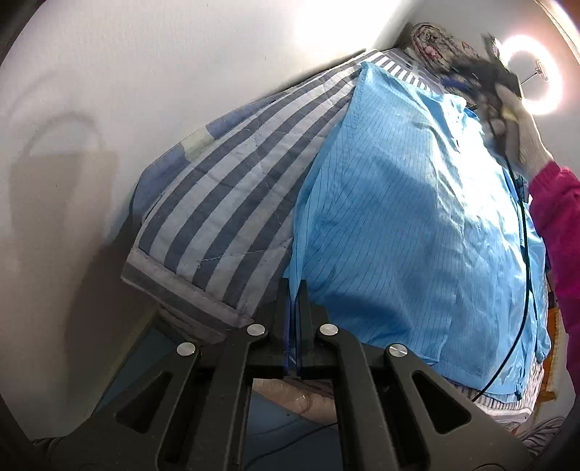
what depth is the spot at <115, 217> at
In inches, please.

Close to 6 inches.

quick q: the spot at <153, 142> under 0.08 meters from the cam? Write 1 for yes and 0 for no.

0

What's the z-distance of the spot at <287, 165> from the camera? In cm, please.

Somewhere near 18 centimeters.

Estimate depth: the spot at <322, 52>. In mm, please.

Maybe 287 millimeters.

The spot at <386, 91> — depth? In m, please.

It's 0.28 meters away.

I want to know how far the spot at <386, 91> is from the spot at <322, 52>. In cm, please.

Best guess: 13 centimeters.

